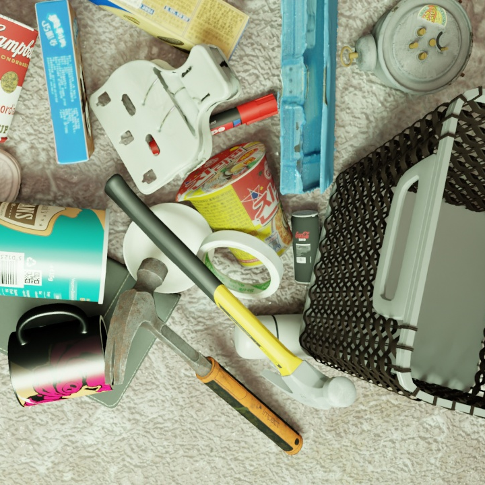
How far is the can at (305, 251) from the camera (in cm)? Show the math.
Edge pixels: (304, 210), (308, 283)
Physical span ≈ 8.6 cm
Apparent span = sqrt((308 - 304)^2 + (283 - 210)^2) = 73 px
Focal length ≈ 620 px
Depth = focal length * physical span / apparent span = 620 * 8.6 / 73 = 73.0 cm
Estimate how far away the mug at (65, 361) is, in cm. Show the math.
Edge pixels: (7, 354), (104, 354)
Physical span ≈ 10.3 cm
Apparent span = 104 - 7 = 97 px
Depth = focal length * physical span / apparent span = 620 * 10.3 / 97 = 65.8 cm
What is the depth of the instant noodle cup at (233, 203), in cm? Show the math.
Edge pixels: (209, 158), (261, 264)
Physical span ≈ 12.9 cm
Apparent span = sqrt((261 - 209)^2 + (264 - 158)^2) = 118 px
Depth = focal length * physical span / apparent span = 620 * 12.9 / 118 = 67.8 cm
